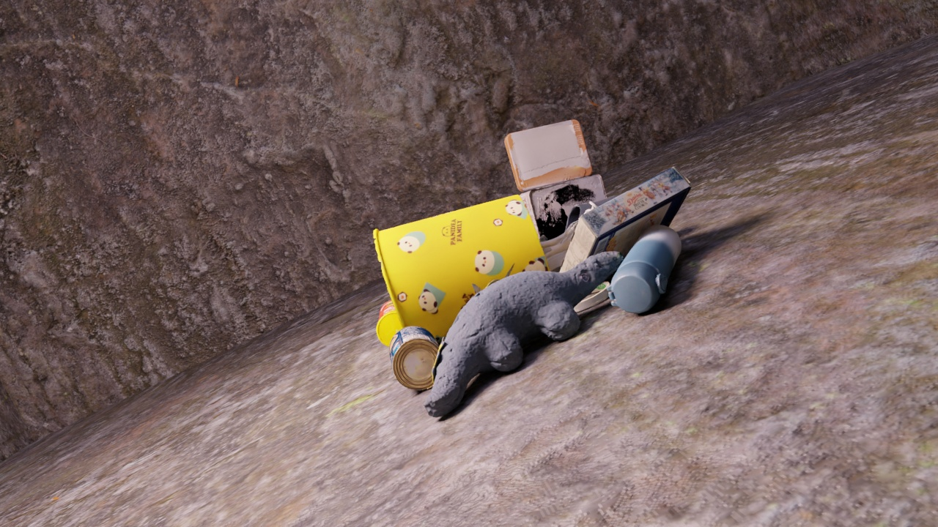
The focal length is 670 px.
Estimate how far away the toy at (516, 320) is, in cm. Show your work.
Opposite edges: (433, 376), (623, 257)
Physical size across the line of sight ≈ 29.6 cm
Size in pixels = √((623 − 433)² + (376 − 257)²) = 224 px
Depth = focal length × physical size ÷ size in pixels = 670 × 29.6 ÷ 224 = 88.5 cm
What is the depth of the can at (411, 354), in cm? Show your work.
Opposite edges: (414, 326), (414, 390)
Physical size across the line of sight ≈ 9.3 cm
Size in pixels = 390 − 326 = 64 px
Depth = focal length × physical size ÷ size in pixels = 670 × 9.3 ÷ 64 = 97.4 cm
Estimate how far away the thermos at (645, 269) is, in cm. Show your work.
Opposite edges: (672, 229), (622, 310)
Physical size across the line of sight ≈ 12.8 cm
Size in pixels = √((672 − 622)² + (310 − 229)²) = 95 px
Depth = focal length × physical size ÷ size in pixels = 670 × 12.8 ÷ 95 = 90.3 cm
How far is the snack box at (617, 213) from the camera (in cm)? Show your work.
Opposite edges: (565, 254), (690, 188)
Physical size across the line of sight ≈ 21.7 cm
Size in pixels = √((690 − 565)² + (254 − 188)²) = 141 px
Depth = focal length × physical size ÷ size in pixels = 670 × 21.7 ÷ 141 = 103.1 cm
